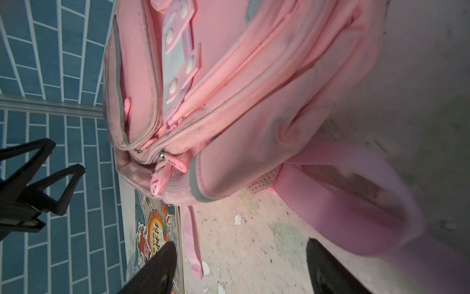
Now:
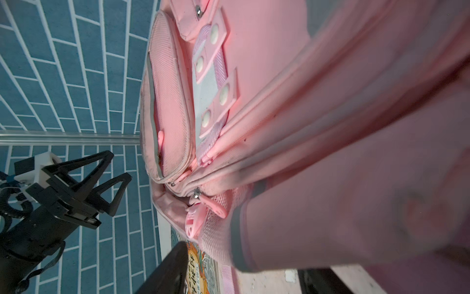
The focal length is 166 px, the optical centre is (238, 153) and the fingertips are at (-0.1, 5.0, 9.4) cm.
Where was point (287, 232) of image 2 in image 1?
[226, 158]
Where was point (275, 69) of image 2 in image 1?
[225, 46]
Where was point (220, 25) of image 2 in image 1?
[189, 2]
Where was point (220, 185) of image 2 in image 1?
[183, 143]
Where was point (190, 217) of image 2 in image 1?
[155, 178]
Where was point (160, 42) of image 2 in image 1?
[129, 6]
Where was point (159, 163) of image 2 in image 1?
[125, 130]
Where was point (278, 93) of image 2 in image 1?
[227, 65]
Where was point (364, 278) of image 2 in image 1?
[283, 209]
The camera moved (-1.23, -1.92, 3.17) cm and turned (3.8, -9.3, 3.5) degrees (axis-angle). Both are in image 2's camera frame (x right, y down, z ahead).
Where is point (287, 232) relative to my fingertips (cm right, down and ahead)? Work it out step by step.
In image 1: (226, 158)
Lens distortion: small, but non-square pixels can throw off triangulation
Depth by eye ≈ 6.6 cm
Right of the camera ≈ 1.9 cm
Down from the camera ≈ 2.9 cm
Offset = (right, down, depth) - fingertips = (1.9, 2.9, 6.6) - (-0.1, 5.0, 9.4) = (2.0, -2.1, -2.8) cm
Between the fingers? no
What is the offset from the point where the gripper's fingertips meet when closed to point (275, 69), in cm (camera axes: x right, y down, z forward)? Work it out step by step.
In image 1: (225, 46)
Lens distortion: small
Without the rotation = (225, 46) rotated by (-3.8, 9.3, -3.5) degrees = (246, 61)
Shift in x = 246 - 275 = -29 px
Pixels from centre = 246 - 238 = 8 px
Depth = (focal length × move right - pixels from centre × move ahead) / shift = (166 × (-1.23) - 8 × 3.17) / (-29) = (-204.18 - 25.36) / (-29) = -229.54 / (-29) = 7.9 cm
Right of the camera ≈ 1.8 cm
Down from the camera ≈ -3.7 cm
Offset = (right, down, depth) - fingertips = (1.8, -3.7, 7.9) - (-0.1, 5.0, 9.4) = (1.9, -8.7, -1.5) cm
Between the fingers? no
